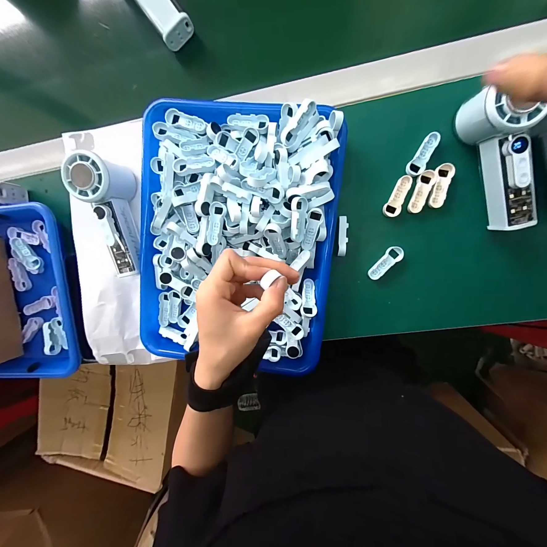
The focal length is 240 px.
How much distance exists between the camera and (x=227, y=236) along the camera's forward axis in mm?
296

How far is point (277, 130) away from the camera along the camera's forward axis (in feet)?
0.91

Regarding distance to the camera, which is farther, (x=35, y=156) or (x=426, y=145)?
(x=35, y=156)

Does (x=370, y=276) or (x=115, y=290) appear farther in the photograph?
(x=115, y=290)

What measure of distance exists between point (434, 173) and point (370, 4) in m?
0.66

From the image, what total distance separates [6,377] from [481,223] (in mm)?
673

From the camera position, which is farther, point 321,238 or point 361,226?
point 361,226

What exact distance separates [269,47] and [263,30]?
0.04m

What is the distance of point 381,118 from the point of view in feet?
0.93

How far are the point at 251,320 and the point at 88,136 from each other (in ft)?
1.18

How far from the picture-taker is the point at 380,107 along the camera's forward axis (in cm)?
27.9

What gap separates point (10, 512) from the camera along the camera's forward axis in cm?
93.3

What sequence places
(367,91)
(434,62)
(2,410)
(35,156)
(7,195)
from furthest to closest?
(2,410)
(35,156)
(7,195)
(367,91)
(434,62)

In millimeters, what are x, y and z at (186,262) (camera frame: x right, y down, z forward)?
(-107, -13, 291)

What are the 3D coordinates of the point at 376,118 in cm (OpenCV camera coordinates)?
(12.4, -18.7, 28.5)

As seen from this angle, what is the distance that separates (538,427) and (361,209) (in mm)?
989

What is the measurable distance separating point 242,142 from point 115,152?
0.21m

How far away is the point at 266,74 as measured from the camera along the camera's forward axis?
2.330 ft

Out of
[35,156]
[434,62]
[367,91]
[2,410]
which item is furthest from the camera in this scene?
[2,410]

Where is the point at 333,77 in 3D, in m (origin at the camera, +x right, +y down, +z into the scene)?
(0.072, -0.238, 0.287)

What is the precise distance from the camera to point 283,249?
0.28 meters

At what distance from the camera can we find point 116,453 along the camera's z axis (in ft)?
2.13

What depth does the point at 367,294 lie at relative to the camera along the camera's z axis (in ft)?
1.03
